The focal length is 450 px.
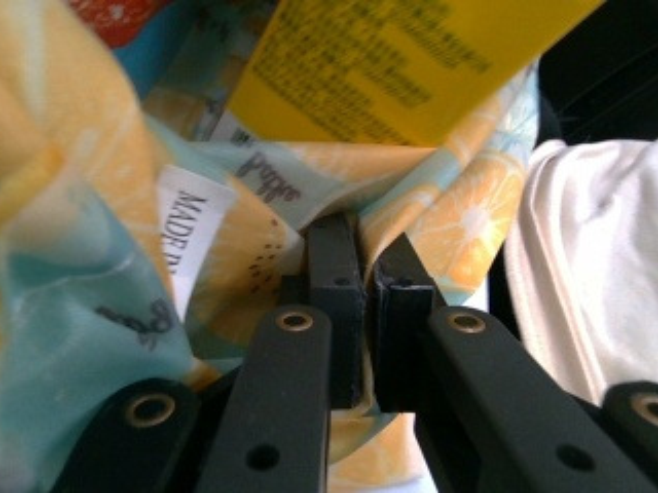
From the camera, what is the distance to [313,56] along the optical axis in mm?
82

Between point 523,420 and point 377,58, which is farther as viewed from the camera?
point 377,58

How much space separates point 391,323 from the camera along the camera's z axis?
8.0 centimetres

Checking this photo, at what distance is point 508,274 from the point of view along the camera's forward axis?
0.679 ft

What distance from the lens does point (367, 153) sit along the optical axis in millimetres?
94

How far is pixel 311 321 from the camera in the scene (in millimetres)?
72

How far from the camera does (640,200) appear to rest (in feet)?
0.71

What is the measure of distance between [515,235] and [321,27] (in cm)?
17.0

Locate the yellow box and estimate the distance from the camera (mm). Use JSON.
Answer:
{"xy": [406, 62], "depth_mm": 80}

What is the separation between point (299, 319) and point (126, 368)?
2.7 centimetres

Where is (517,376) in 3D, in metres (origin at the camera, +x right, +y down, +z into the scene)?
(0.025, 0.018, 0.061)

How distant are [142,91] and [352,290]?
3.06 inches

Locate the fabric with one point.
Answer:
[77, 255]

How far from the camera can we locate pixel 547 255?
20.0cm

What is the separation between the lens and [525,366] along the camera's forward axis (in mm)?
64

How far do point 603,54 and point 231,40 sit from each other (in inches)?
14.56

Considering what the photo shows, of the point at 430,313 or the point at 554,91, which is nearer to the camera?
the point at 430,313

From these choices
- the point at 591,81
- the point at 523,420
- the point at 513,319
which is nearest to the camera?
the point at 523,420

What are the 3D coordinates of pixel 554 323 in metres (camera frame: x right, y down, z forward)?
(0.090, 0.031, 0.183)
